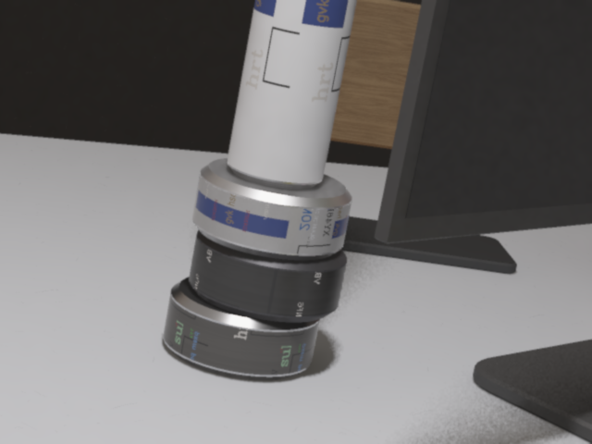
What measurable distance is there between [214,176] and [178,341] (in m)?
0.094

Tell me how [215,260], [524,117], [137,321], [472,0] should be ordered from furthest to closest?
[137,321] > [215,260] > [524,117] > [472,0]

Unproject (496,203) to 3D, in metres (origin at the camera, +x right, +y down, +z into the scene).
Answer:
(0.095, -0.009, 0.792)

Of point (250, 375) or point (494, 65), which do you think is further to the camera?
point (250, 375)

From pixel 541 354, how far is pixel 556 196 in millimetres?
207

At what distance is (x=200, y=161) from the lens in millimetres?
1376

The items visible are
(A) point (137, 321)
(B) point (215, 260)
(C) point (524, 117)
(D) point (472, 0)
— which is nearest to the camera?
(D) point (472, 0)

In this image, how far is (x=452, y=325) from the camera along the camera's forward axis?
3.503 ft

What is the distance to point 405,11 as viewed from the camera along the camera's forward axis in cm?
243.7

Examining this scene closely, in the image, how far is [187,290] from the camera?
0.921 metres

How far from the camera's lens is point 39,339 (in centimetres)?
90.7

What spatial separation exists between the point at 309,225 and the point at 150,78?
3.234 m

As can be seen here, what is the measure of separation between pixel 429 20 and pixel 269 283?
8.58 inches

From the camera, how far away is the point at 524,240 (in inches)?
51.93

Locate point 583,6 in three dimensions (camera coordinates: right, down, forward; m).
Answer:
(0.137, -0.102, 0.792)

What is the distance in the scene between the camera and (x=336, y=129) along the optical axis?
2.471 meters

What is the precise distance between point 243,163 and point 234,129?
0.021m

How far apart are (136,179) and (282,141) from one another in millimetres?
415

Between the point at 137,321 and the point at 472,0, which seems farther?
the point at 137,321

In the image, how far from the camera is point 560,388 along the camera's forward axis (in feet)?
3.134

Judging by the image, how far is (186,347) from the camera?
35.67 inches

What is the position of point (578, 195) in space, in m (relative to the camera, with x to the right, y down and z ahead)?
(0.142, -0.013, 0.839)
